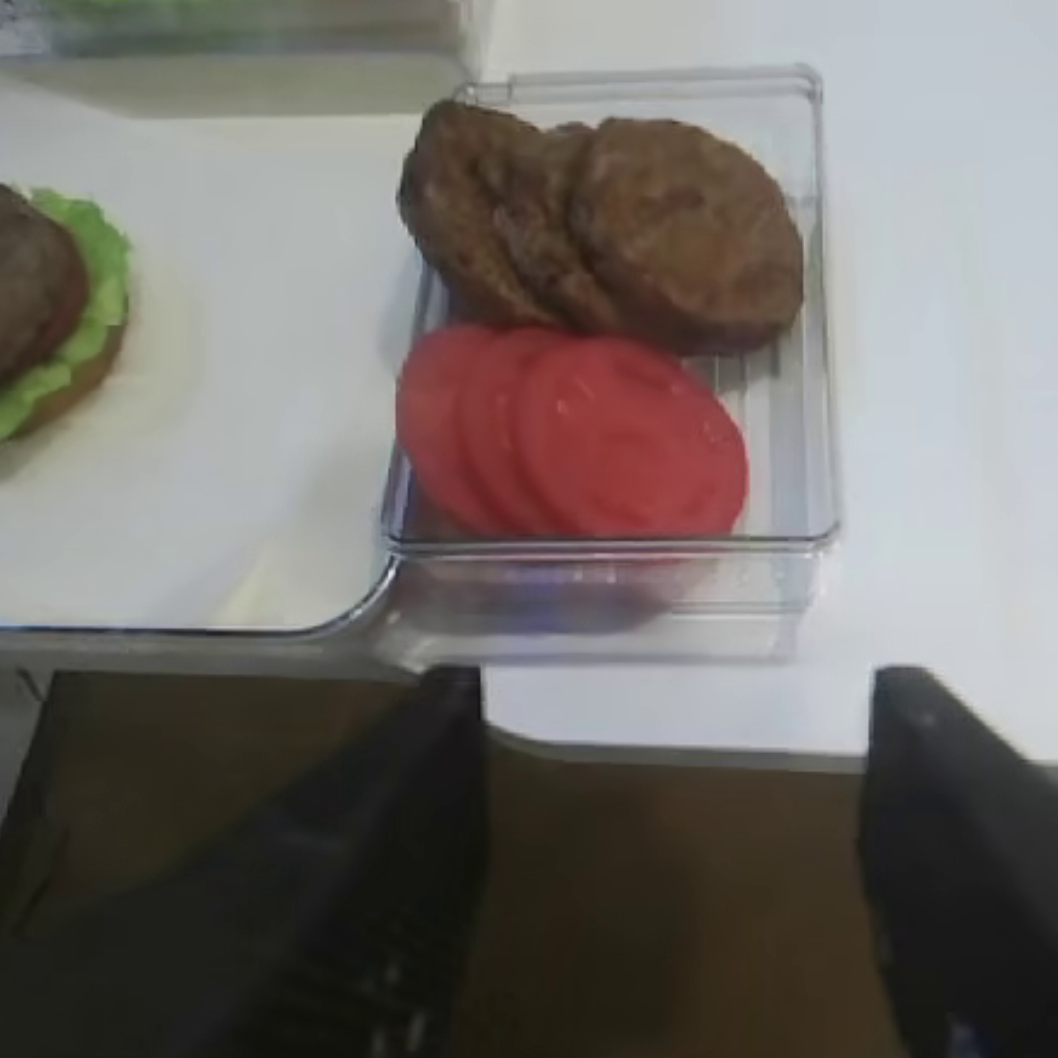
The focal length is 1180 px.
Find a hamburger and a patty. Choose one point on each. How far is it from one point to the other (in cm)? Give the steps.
Hamburger: at (10, 280), depth ≈ 40.0 cm
Patty: at (680, 219), depth ≈ 40.2 cm
Offset across the image ≈ 22.5 cm
Depth offset = 40.2 − 40.0 = 0.2 cm
Total distance = √(offset across the image² + depth offset²) = √(22.5² + 0.2²) = 22.5 cm
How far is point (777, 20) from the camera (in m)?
0.509
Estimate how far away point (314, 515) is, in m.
0.400
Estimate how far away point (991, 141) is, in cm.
47.0
